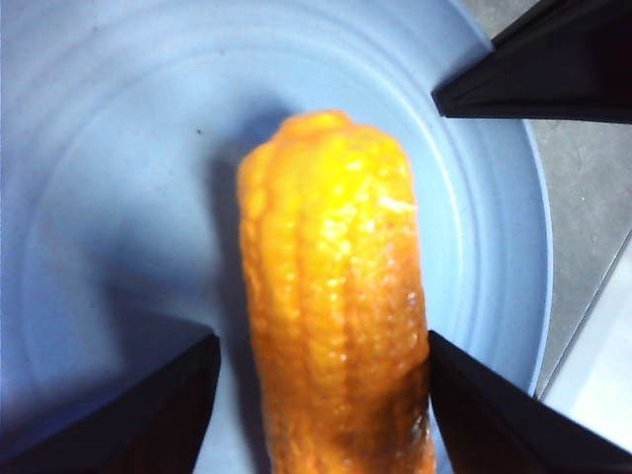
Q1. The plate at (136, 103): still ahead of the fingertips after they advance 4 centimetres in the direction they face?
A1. No

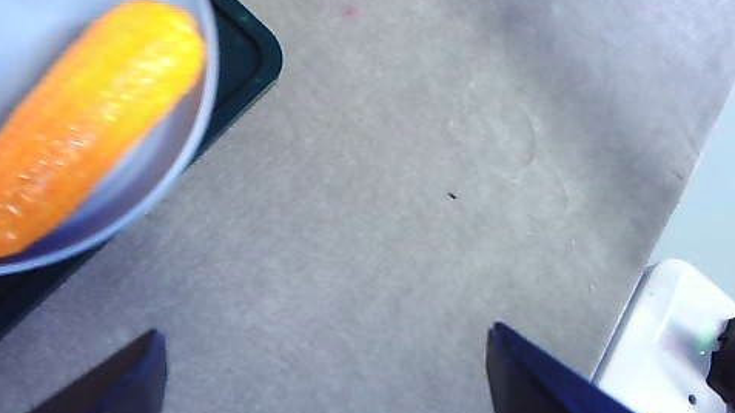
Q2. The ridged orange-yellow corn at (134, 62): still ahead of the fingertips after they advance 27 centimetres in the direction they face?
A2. No

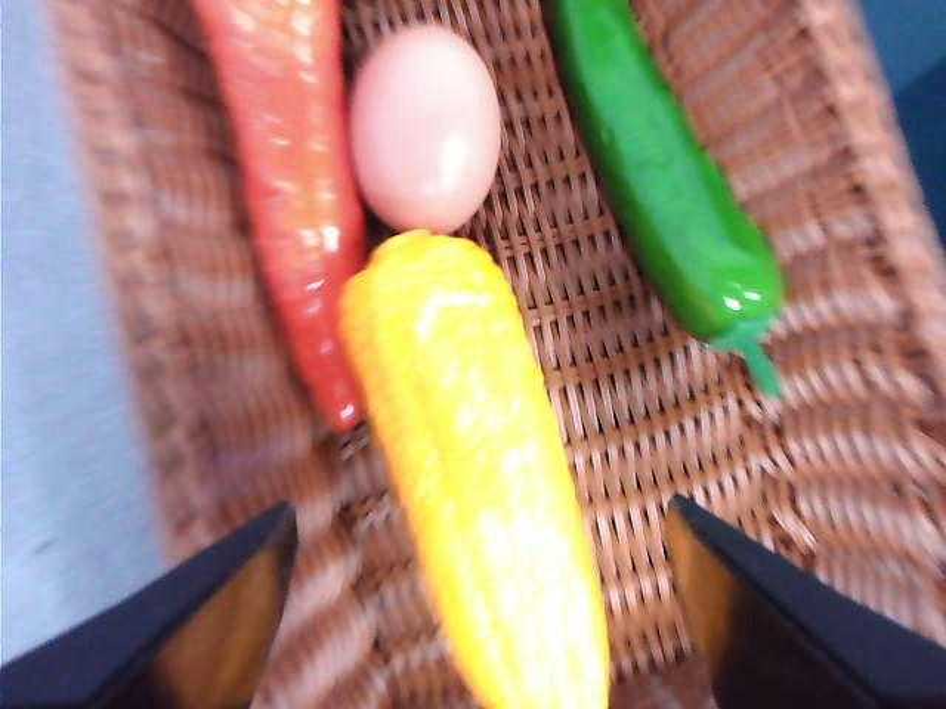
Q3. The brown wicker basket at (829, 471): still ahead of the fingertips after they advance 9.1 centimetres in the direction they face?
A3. No

